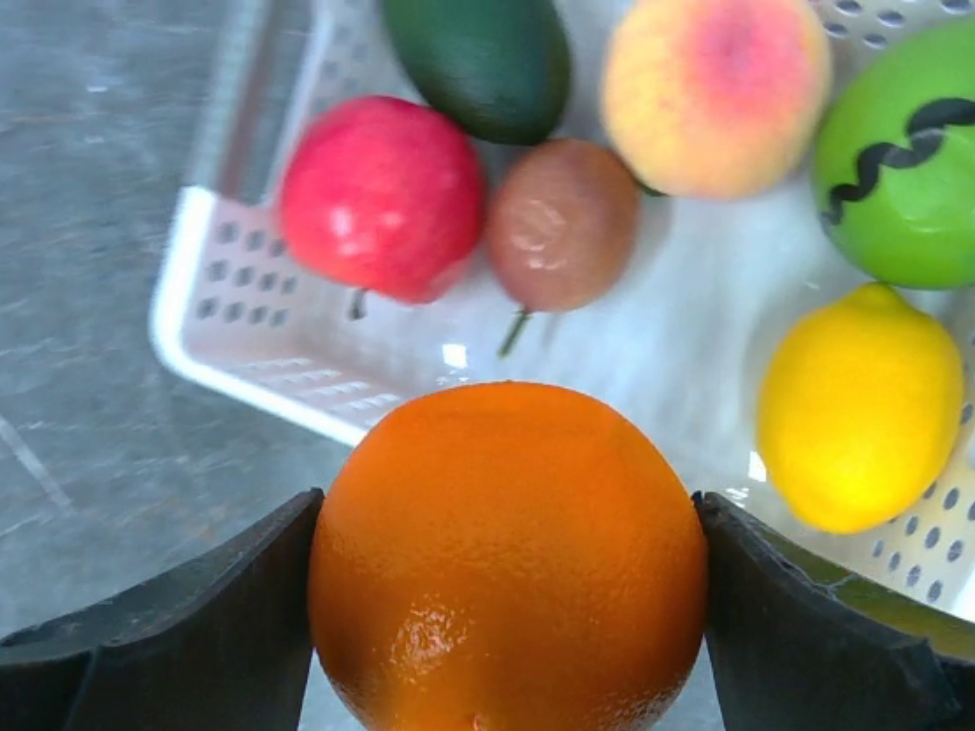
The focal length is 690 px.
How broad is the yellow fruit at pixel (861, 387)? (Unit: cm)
About 6.7 cm.
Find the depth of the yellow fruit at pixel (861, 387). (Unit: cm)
About 22.7 cm.
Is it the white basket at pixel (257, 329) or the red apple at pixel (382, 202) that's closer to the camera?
The red apple.
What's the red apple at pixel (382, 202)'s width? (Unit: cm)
About 7.2 cm.
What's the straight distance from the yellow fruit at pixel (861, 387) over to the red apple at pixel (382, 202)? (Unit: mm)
About 174 mm.
